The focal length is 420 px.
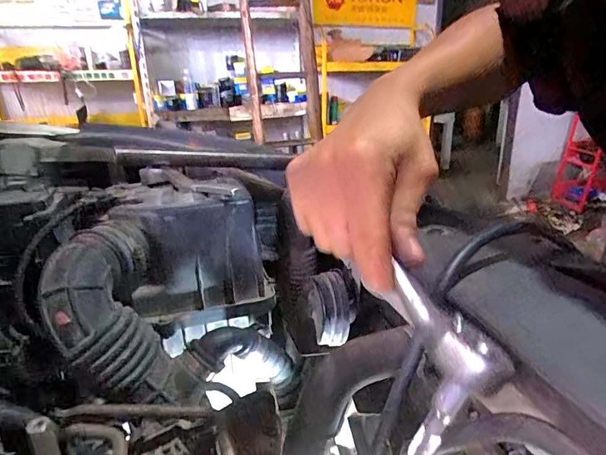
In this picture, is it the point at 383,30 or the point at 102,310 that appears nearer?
the point at 102,310

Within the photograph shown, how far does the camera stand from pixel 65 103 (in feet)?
7.671

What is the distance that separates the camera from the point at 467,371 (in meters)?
0.198

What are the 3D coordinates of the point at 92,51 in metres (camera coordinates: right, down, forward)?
(-1.053, -0.883, 2.106)

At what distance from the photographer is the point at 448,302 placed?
0.253m

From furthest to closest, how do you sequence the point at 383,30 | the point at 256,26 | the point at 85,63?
the point at 383,30 → the point at 85,63 → the point at 256,26

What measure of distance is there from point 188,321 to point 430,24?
268.3cm

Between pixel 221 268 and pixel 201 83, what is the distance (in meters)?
2.351

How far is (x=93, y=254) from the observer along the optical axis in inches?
15.59

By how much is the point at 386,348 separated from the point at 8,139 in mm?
766

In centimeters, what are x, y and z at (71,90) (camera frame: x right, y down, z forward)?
(-121.8, -72.1, 221.6)

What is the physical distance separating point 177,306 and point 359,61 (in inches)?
86.00

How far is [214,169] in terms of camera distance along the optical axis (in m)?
0.624

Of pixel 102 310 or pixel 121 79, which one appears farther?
pixel 121 79

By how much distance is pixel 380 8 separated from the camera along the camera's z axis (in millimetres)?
2452

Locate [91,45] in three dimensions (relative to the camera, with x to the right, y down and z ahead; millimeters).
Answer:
(-1050, -905, 2095)

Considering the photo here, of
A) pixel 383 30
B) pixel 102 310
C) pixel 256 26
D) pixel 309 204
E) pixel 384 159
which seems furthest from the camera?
pixel 383 30

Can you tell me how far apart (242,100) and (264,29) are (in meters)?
0.551

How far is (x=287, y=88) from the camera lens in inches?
94.18

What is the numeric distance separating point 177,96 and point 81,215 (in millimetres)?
2056

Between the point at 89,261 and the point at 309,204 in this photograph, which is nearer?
the point at 309,204

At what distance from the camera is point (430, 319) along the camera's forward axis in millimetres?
216

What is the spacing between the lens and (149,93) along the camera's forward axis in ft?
7.726
